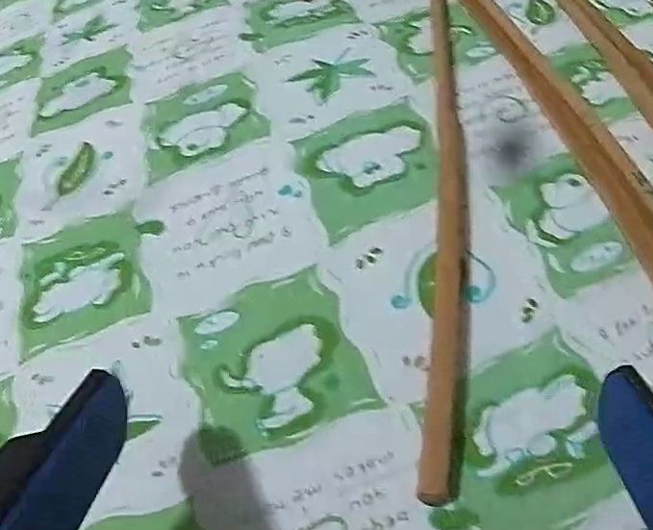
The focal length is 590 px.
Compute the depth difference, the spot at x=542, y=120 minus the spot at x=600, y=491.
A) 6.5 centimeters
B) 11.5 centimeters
A

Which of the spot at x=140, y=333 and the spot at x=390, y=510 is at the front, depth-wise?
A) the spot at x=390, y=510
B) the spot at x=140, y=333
A

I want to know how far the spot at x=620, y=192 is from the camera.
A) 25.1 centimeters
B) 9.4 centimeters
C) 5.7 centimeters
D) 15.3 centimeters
D

